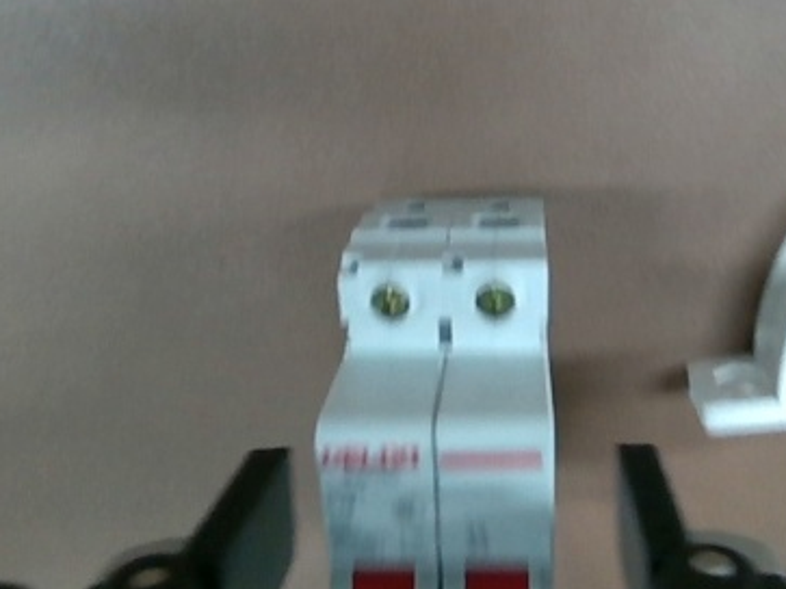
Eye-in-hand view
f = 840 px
Straight-line range from the fingertips to the breaker located at <442, 444>: 0.04 m.
